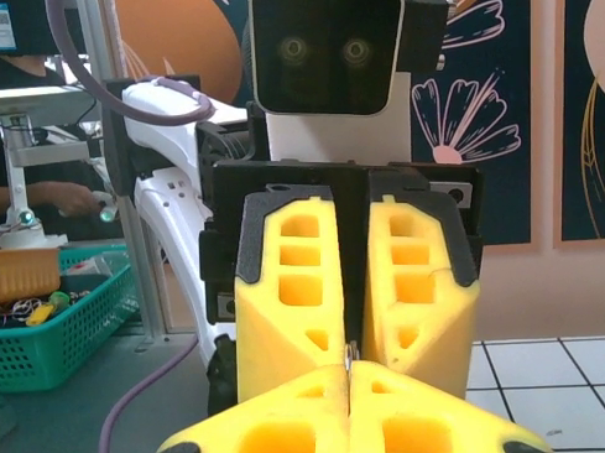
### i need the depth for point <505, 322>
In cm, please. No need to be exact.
71 cm

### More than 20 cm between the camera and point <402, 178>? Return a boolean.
False

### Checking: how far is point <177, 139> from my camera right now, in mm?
402 mm

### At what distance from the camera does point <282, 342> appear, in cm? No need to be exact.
11 cm

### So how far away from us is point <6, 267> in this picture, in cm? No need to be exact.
68 cm

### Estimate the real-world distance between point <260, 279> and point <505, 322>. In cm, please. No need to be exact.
69 cm

